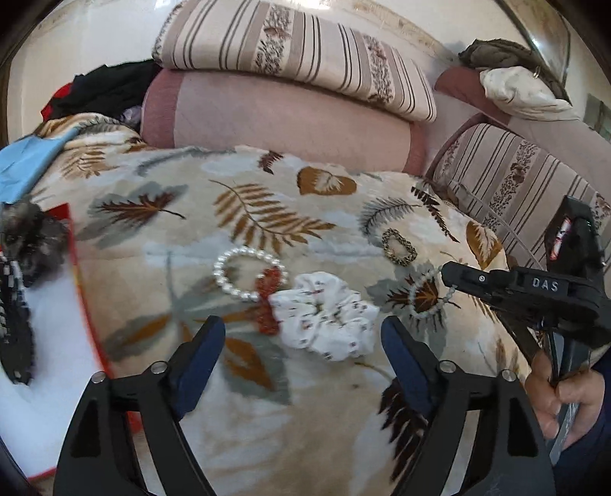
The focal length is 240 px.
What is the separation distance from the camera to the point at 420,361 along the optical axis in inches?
2.93

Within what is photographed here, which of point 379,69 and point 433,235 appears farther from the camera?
point 379,69

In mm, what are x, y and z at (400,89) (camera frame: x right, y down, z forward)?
(246, -422, 449)

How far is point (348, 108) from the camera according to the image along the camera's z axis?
0.49 m

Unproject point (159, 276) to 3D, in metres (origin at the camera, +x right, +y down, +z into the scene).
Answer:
(-0.130, 0.019, 0.184)

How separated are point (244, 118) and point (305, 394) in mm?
513

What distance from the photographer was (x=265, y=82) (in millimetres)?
410

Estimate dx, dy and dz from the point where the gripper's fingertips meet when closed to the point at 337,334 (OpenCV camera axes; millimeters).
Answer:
(24, 22, 33)

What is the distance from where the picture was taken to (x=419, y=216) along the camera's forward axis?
0.43 metres

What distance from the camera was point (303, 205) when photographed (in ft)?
1.10

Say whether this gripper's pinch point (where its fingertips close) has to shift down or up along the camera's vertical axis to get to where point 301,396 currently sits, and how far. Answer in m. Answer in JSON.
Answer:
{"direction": "down", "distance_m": 0.069}

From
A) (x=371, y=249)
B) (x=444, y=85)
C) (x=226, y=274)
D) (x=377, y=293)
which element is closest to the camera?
(x=226, y=274)

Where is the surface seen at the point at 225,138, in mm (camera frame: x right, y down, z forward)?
(-174, -260, 453)

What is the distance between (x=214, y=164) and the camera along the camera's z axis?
0.37 metres

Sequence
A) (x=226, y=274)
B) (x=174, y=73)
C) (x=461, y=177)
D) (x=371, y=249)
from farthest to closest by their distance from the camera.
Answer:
1. (x=461, y=177)
2. (x=174, y=73)
3. (x=371, y=249)
4. (x=226, y=274)

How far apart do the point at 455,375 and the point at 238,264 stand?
0.21 meters

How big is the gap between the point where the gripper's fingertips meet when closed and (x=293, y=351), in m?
0.07

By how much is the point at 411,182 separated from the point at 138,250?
628 mm

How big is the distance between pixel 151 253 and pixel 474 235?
605 mm

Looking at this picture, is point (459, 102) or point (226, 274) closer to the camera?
point (226, 274)

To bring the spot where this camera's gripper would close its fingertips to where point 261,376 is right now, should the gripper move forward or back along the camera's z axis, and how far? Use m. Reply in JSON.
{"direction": "forward", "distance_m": 0.026}

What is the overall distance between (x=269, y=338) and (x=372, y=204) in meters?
0.32

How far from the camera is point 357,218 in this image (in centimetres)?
36.1

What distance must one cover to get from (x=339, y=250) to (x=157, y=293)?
20.8 centimetres

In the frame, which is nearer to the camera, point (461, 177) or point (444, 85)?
point (461, 177)

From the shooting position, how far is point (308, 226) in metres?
0.30

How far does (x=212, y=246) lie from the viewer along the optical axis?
0.23 meters
